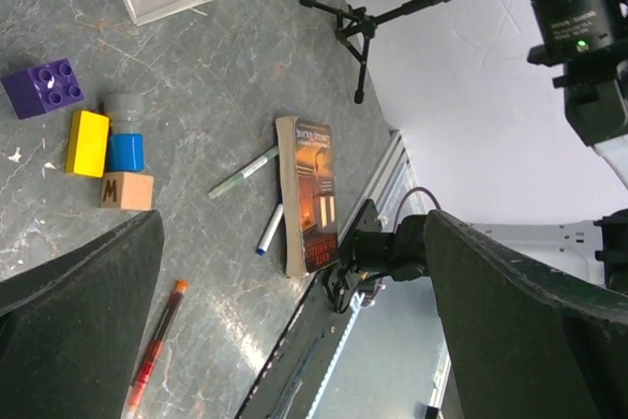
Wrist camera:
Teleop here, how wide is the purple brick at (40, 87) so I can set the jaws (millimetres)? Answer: Approximately 30 millimetres
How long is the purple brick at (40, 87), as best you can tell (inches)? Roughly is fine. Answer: Approximately 2 inches
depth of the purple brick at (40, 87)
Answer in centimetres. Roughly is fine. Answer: Approximately 31 centimetres
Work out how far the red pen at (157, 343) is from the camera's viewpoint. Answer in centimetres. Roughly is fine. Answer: Approximately 41 centimetres
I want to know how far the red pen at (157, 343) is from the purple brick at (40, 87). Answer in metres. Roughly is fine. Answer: Approximately 0.24 metres
